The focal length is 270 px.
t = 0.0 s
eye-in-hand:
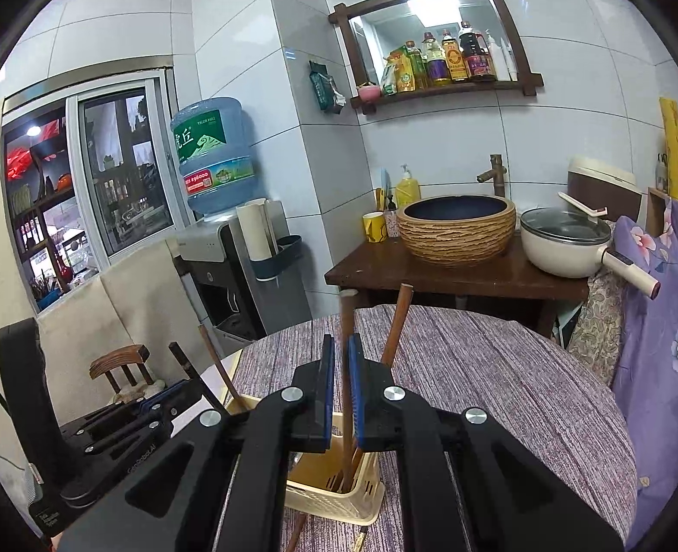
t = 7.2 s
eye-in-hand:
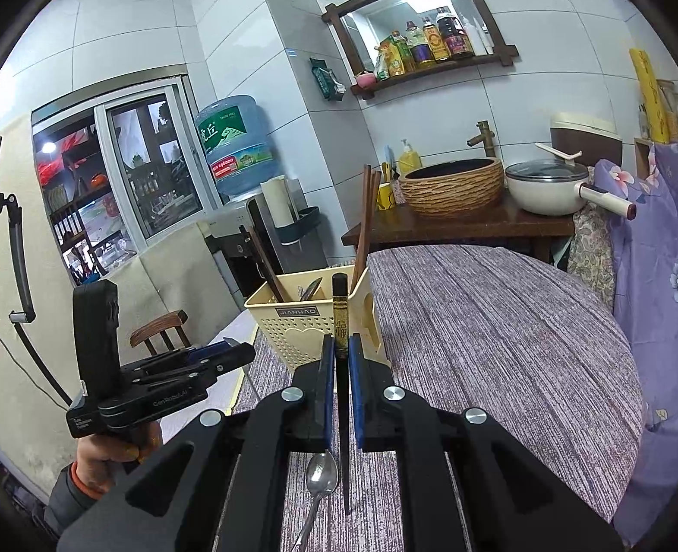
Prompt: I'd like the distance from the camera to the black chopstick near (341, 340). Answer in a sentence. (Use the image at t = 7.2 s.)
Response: The distance from the camera to the black chopstick near (341, 340) is 11.6 cm.

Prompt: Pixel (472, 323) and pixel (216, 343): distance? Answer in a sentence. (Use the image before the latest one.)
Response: The distance of pixel (472, 323) from pixel (216, 343) is about 99.1 cm.

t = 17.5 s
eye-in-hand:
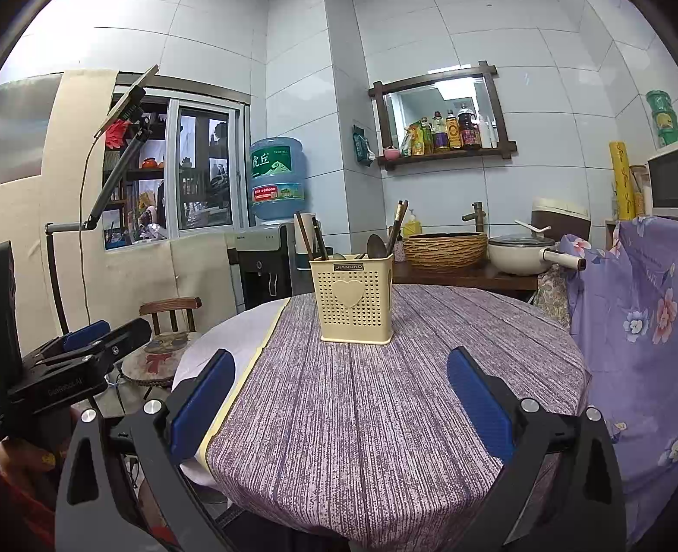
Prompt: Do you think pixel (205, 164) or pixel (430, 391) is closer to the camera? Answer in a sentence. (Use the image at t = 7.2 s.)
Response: Depth-wise, of pixel (205, 164) and pixel (430, 391), the nearer is pixel (430, 391).

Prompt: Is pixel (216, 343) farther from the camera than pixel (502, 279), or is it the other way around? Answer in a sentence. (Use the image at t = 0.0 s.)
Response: Of pixel (216, 343) and pixel (502, 279), the more remote from the camera is pixel (216, 343).

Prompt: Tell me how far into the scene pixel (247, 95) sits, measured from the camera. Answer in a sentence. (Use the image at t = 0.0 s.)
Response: The range from the camera to pixel (247, 95) is 74.4 cm.

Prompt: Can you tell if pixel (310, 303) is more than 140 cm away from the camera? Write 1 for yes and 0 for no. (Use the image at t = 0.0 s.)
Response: 0

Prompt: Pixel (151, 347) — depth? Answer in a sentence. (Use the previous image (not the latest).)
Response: Looking through the camera, pixel (151, 347) is about 75.9 cm away.

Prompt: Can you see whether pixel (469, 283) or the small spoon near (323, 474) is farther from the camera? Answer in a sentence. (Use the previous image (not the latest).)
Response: Between pixel (469, 283) and the small spoon near (323, 474), the object deeper in the scene is pixel (469, 283).

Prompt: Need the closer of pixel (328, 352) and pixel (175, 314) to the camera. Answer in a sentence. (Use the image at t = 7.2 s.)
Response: In the depth comparison of pixel (328, 352) and pixel (175, 314), the closer one is pixel (328, 352).

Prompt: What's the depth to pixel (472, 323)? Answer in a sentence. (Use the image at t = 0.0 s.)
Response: The estimated depth of pixel (472, 323) from the camera is 46.7 cm.

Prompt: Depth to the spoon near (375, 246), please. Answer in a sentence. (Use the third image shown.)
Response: Looking through the camera, the spoon near (375, 246) is about 46.0 cm away.

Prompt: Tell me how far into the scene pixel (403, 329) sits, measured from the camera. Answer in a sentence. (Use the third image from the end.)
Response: Measured from the camera, pixel (403, 329) is 50.7 cm away.

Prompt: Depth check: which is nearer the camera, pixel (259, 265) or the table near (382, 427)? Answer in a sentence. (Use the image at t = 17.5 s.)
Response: Checking pixel (259, 265) against the table near (382, 427), the one with less depth is the table near (382, 427).

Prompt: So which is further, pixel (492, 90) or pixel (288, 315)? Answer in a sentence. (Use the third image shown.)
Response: Between pixel (492, 90) and pixel (288, 315), the object deeper in the scene is pixel (492, 90).

